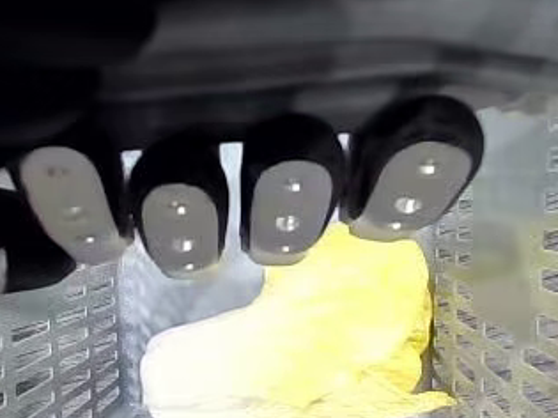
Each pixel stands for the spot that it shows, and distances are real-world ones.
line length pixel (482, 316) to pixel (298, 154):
9.3 inches.
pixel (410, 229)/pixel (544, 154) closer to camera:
Pixel (410, 229).
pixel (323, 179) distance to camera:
3.3 inches.
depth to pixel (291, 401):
13.1 inches.
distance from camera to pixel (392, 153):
3.1 inches.
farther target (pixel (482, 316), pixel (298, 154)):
Pixel (482, 316).
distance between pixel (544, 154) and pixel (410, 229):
5.8 inches.
